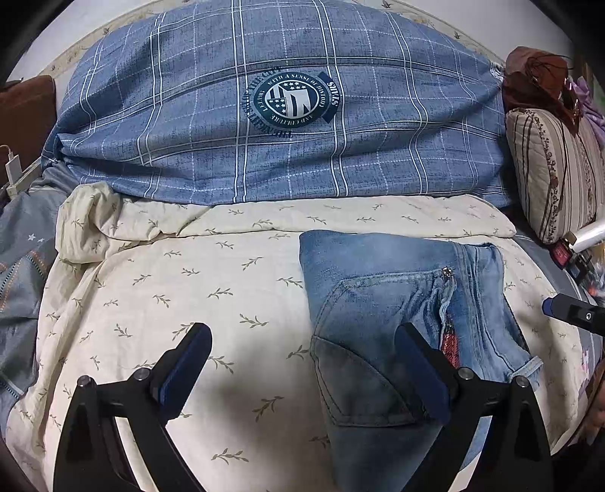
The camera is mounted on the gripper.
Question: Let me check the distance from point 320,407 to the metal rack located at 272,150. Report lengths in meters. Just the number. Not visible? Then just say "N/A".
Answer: N/A

Question: Is a big blue plaid duvet visible?
Answer: yes

Question: Where in the image do you see a cream leaf-print sheet, and how far from the camera (in meters)? Not visible? Then just say "N/A".
Answer: 189,288, 0.226 m

